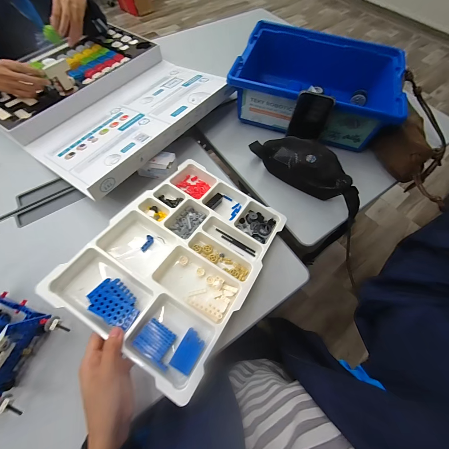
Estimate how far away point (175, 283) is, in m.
0.397
